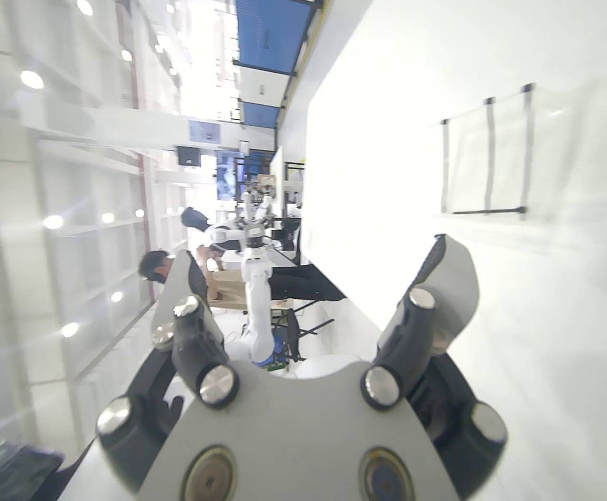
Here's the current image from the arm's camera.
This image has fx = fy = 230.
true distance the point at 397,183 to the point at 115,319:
6.1 m
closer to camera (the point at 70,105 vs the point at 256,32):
the point at 256,32
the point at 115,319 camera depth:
4.4 m
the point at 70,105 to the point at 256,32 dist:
4.6 m
